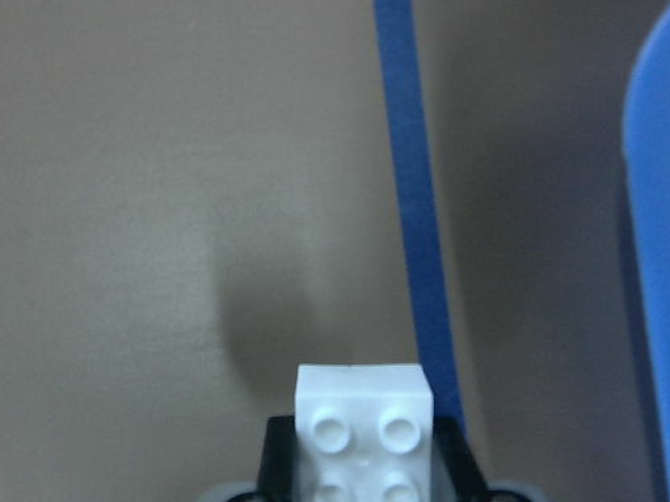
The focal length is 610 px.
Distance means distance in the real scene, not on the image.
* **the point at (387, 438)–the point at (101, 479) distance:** 96 millimeters
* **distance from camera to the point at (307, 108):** 166 millimeters
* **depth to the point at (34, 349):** 178 millimeters
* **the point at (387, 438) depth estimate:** 143 millimeters
